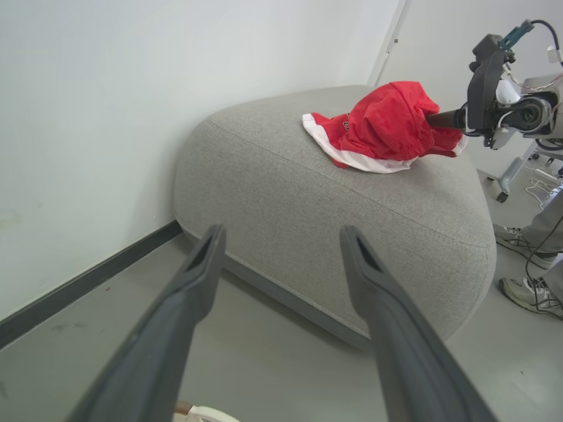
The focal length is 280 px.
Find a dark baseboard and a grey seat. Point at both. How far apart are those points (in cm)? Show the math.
Dark baseboard: pixel (53, 304), depth ≈ 46.4 cm
Grey seat: pixel (328, 199), depth ≈ 43.3 cm
Difference across the image ≈ 49.7 cm
Depth difference = 46.4 - 43.3 = 3.1 cm
Straight-line distance = √(difference across the image² + depth difference²) = √(49.7² + 3.1²) = 49.8 cm
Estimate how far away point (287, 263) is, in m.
0.49
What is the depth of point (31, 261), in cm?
40.3
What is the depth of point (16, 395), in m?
0.37
